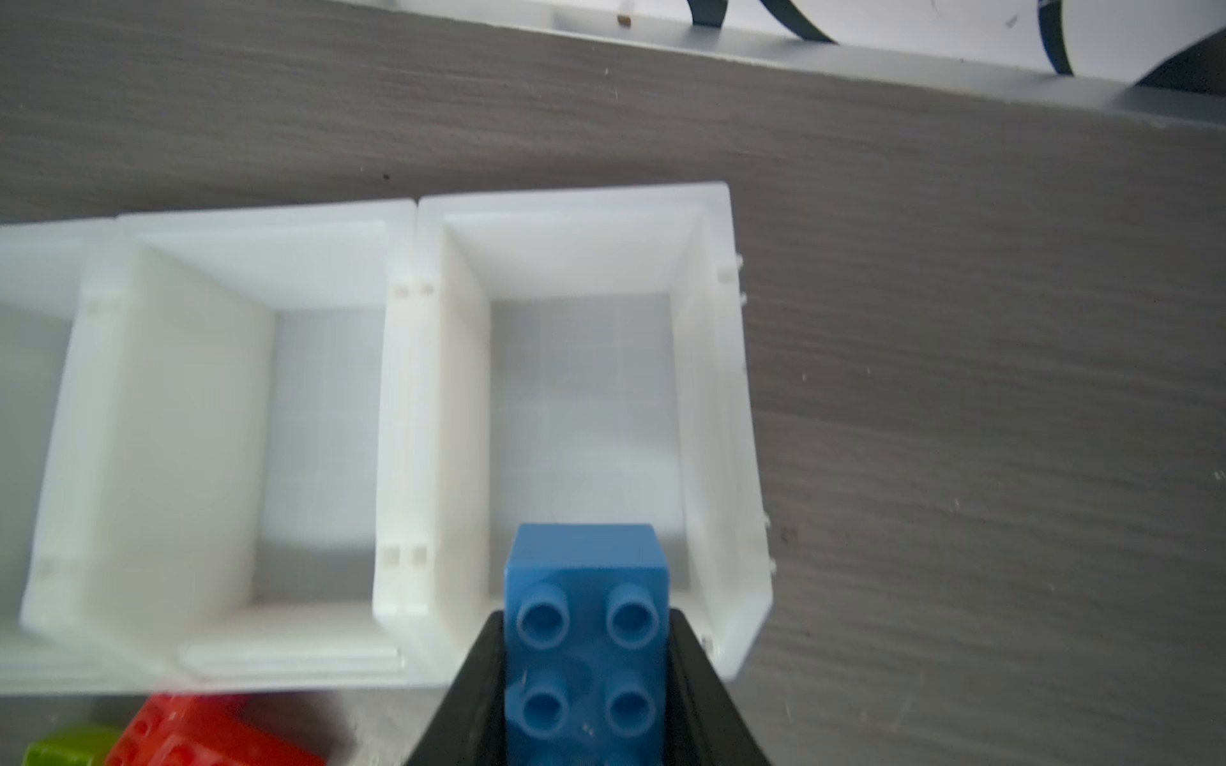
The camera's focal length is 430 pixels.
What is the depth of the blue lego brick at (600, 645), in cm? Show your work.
Physical size ≈ 2.9 cm
Opposite edges: (505, 645), (666, 645)
Apparent size = 666 - 505 = 161 px
Depth = focal length · physical size / apparent size = 430 · 2.9 / 161 = 7.7 cm
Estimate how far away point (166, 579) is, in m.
0.170
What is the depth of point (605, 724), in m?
0.075
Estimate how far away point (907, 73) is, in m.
0.274
